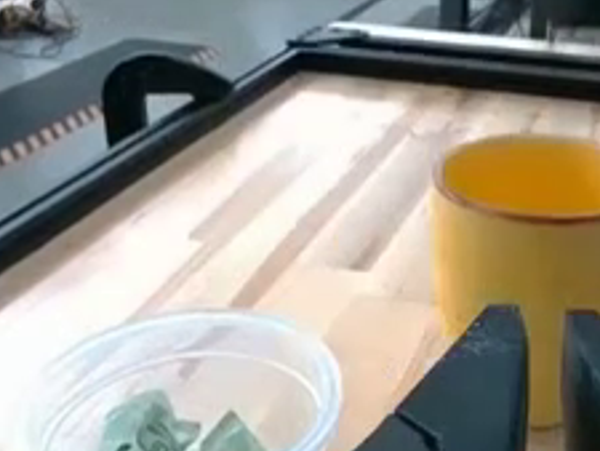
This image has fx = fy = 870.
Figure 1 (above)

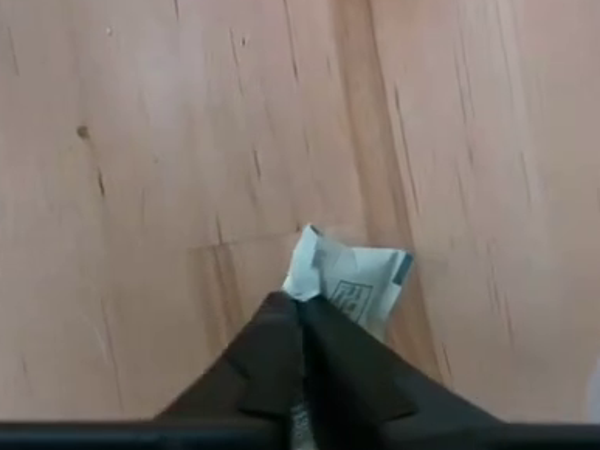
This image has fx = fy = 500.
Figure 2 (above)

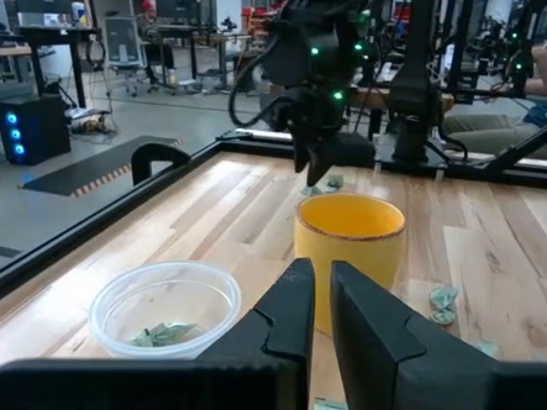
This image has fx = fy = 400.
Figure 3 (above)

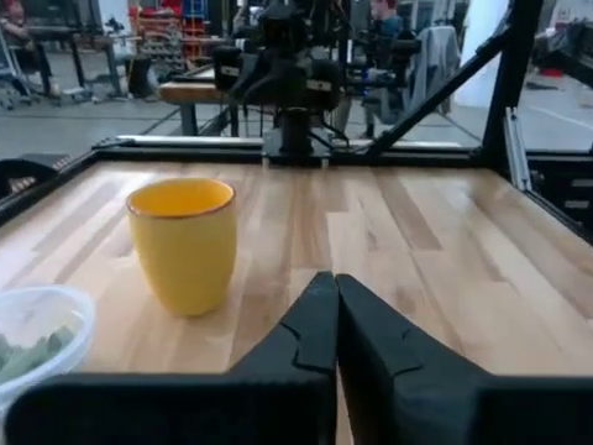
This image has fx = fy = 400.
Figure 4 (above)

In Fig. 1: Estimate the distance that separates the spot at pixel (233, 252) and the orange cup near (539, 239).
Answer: They're about 23.7 cm apart.
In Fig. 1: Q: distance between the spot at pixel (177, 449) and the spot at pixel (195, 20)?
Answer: Roughly 354.7 cm.
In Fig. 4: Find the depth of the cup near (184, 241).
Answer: About 30.3 cm from the camera.
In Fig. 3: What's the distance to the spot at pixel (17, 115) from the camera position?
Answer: That's 302.1 cm.
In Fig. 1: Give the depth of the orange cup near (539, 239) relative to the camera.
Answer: Somewhere near 29.8 cm.
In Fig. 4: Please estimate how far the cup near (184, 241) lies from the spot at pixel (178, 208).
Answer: Looks like 6.4 cm.
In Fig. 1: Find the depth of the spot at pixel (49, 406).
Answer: 31.3 cm.
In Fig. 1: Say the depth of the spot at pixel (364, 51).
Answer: I'd estimate 81.4 cm.
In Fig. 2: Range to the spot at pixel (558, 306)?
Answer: I'd estimate 11.3 cm.
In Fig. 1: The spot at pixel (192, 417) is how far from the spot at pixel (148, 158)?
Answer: Best guess: 29.4 cm.
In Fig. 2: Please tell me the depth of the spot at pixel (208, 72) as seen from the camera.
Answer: The camera is 9.7 cm from the spot at pixel (208, 72).
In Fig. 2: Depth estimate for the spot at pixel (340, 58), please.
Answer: Looks like 10.3 cm.
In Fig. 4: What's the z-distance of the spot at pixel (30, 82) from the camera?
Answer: Approximately 415.6 cm.
